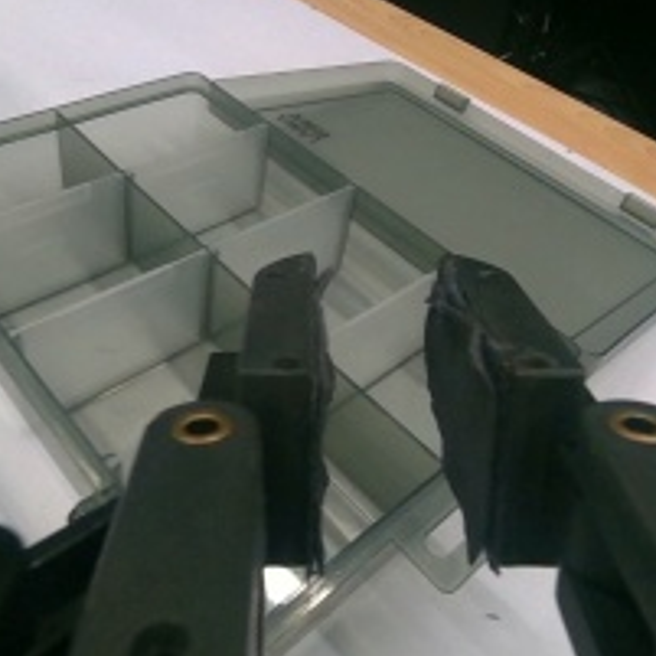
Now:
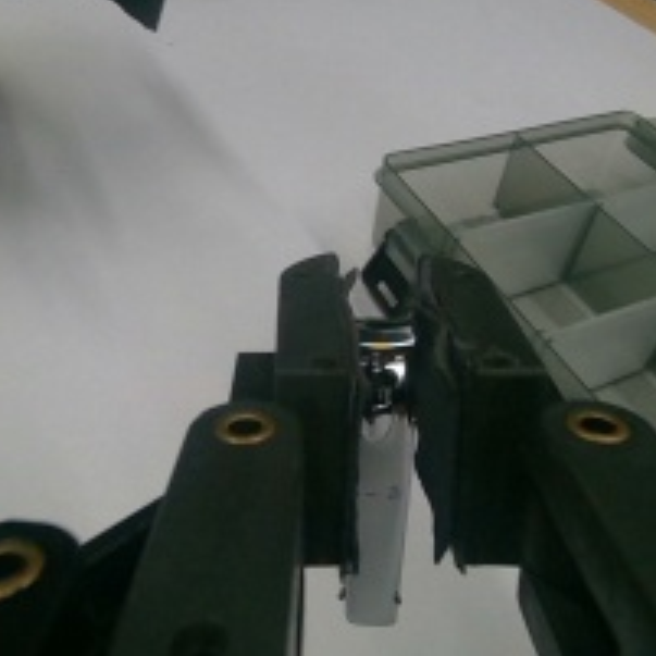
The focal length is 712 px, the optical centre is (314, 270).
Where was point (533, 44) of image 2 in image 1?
[155, 14]
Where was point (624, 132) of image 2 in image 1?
[197, 94]
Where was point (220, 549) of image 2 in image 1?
on the gripper
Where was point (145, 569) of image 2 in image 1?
on the gripper
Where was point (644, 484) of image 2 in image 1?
on the gripper
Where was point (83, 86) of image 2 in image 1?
out of view
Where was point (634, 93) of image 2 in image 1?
[253, 54]
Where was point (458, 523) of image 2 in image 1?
on the gripper
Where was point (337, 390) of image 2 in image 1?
on the gripper
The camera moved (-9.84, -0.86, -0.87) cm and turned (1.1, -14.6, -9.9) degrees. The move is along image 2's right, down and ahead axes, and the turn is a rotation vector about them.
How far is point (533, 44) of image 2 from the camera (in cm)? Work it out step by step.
Same point in image 1: (155, 14)
Lens distortion: small
Without the rotation = (155, 14) rotated by (-1.1, 14.6, 9.9) degrees = (382, 26)
Shift in x = 382 − 533 = -151 px
Pixels from centre = 382 − 314 = 68 px
Depth = (focal length × move right − pixels from centre × move ahead) / shift = (712 × (-9.84) − 68 × (-0.87)) / (-151) = (-7006.08 − (-59.16)) / (-151) = -6946.92 / (-151) = 46.0 cm
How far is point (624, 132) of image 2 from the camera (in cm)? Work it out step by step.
Same point in image 1: (197, 94)
Lens distortion: small
Without the rotation = (197, 94) rotated by (-1.1, 14.6, 9.9) degrees = (409, 107)
Shift in x = 409 − 624 = -215 px
Pixels from centre = 409 − 314 = 95 px
Depth = (focal length × move right − pixels from centre × move ahead) / shift = (712 × (-9.84) − 95 × (-0.87)) / (-215) = (-7006.08 − (-82.65)) / (-215) = -6923.43 / (-215) = 32.2 cm
